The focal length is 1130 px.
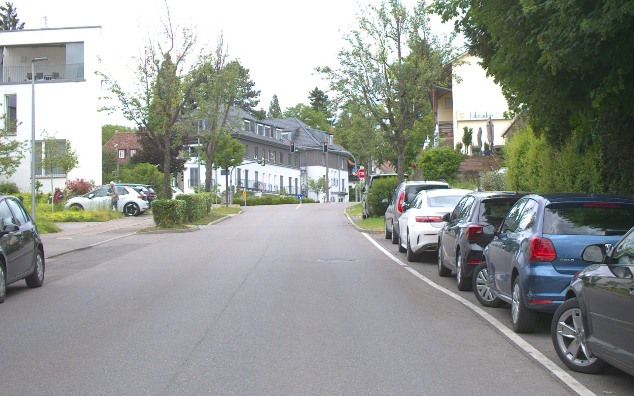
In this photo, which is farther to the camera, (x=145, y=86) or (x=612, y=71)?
(x=145, y=86)

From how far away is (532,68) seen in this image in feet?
60.3

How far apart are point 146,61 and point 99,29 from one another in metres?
33.2

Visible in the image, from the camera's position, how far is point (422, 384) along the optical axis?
8697 millimetres

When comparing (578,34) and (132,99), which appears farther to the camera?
(132,99)

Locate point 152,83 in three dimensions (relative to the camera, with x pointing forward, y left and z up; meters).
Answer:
(38.39, 5.50, 3.71)

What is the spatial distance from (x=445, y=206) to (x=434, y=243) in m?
0.77

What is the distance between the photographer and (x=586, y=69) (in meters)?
16.0

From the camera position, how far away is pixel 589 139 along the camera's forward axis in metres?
22.4

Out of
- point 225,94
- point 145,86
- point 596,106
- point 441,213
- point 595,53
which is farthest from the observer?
point 225,94

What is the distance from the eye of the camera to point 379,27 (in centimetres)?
4023

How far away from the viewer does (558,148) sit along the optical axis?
26.4m

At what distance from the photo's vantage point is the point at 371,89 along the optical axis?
1555 inches

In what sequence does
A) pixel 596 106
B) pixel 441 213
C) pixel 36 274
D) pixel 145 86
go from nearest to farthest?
pixel 36 274 < pixel 596 106 < pixel 441 213 < pixel 145 86

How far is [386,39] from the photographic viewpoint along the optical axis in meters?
40.1

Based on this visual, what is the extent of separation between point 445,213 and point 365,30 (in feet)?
59.5

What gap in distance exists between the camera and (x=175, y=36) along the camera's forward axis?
38.6 metres

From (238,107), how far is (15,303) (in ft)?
136

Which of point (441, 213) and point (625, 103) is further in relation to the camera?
point (441, 213)

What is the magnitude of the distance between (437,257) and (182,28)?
18698mm

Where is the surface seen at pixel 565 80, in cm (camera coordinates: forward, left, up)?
(1846, -408, 185)

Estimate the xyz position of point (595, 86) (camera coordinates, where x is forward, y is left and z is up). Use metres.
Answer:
(17.96, -4.46, 1.69)

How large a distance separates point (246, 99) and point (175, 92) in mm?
17449
